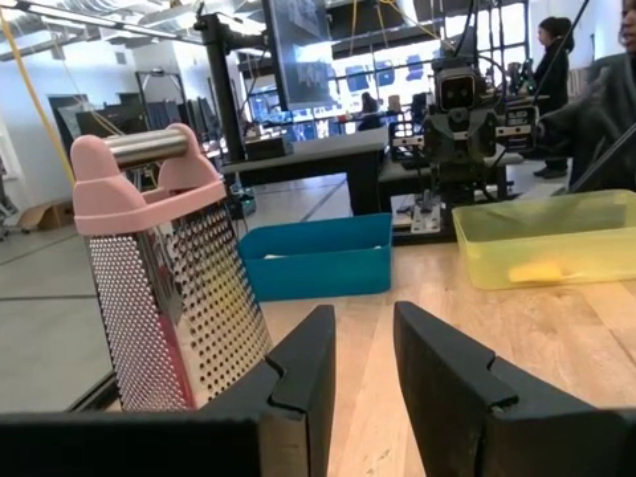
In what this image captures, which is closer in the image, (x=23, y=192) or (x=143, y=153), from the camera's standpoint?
(x=143, y=153)

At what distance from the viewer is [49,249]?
5029mm

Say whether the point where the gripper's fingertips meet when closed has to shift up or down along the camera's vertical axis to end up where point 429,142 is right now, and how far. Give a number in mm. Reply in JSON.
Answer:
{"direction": "up", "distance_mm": 151}

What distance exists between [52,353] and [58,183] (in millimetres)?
3708

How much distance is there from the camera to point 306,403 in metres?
0.060

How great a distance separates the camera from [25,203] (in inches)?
211.58

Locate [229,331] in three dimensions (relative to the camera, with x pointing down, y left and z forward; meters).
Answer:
(0.082, 0.077, 0.374)

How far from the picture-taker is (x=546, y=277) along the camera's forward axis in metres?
0.527

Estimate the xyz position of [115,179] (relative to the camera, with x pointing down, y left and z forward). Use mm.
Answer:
(-42, 143, 303)

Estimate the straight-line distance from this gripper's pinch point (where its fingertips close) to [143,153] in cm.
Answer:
28.9

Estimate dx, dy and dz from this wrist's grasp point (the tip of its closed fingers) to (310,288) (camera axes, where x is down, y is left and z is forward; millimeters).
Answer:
(51, 21, 509)

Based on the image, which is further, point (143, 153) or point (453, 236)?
point (453, 236)

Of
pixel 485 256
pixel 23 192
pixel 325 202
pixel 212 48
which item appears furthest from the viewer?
pixel 23 192

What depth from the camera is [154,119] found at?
15.781ft

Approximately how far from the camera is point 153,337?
334 mm

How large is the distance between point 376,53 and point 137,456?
407.3cm

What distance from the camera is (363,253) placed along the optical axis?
0.590 meters

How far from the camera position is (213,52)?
3.695 feet

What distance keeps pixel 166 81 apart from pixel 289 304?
193.12 inches

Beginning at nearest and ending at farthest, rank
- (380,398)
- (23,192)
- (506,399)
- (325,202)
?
(506,399) → (380,398) → (325,202) → (23,192)

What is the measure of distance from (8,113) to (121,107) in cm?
164.9

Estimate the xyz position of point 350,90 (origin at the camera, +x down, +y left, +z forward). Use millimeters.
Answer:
(-1308, -288, 3806)

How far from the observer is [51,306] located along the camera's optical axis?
332.2 centimetres

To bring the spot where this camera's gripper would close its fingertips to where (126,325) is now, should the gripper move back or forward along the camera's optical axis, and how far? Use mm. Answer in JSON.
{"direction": "forward", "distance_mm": 230}

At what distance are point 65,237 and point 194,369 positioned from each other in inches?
229.45

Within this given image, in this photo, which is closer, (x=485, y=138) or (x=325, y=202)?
(x=485, y=138)

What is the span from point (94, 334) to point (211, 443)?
3057 mm
